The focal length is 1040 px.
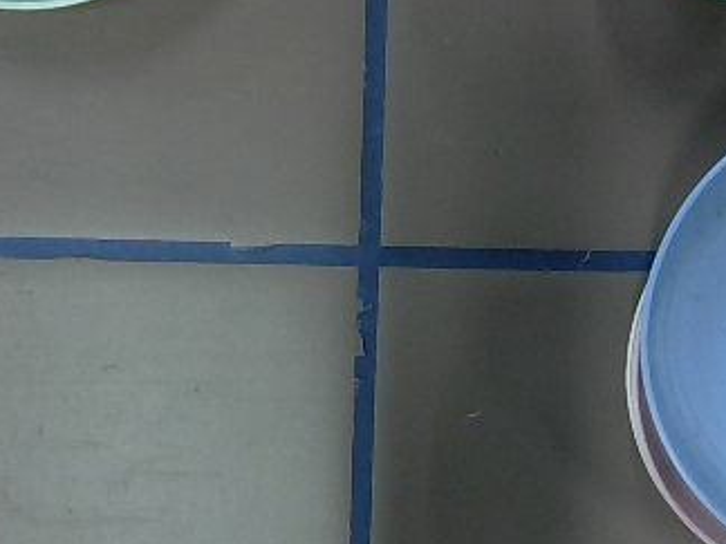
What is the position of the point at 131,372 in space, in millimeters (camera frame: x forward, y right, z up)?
(488, -110, -48)

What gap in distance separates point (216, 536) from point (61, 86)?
0.224 metres

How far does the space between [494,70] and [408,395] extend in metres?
0.156

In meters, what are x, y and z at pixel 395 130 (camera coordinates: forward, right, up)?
(0.485, 0.015, 0.065)

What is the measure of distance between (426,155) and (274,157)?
0.232 ft

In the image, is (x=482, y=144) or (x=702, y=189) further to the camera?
(x=482, y=144)

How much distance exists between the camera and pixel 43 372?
0.487 meters

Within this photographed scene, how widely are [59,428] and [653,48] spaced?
1.082 ft

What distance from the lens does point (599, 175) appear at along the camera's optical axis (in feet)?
1.604

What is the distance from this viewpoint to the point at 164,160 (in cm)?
48.3

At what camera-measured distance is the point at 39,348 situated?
48.6 centimetres

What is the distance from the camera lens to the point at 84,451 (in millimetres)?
489

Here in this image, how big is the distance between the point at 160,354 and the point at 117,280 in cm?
4.0

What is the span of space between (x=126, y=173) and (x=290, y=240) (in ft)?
0.268

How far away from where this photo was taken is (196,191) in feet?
1.588

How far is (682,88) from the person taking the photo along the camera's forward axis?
0.487 meters

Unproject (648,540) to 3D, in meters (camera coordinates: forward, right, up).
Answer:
(0.500, 0.139, -0.131)

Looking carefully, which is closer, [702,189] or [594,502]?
[702,189]

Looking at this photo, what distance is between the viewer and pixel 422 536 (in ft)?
1.628

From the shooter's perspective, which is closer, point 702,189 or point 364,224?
point 702,189

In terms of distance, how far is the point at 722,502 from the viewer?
1.555 feet
